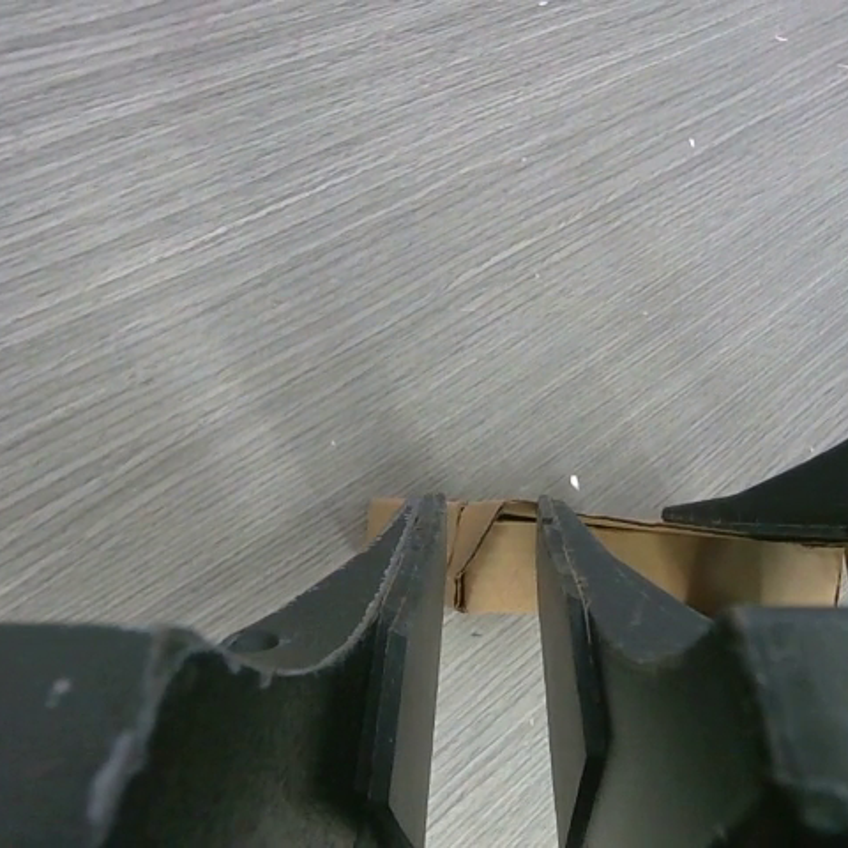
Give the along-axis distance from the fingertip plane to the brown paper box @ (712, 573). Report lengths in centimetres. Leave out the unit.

1.0

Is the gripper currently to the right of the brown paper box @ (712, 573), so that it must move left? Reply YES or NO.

NO.

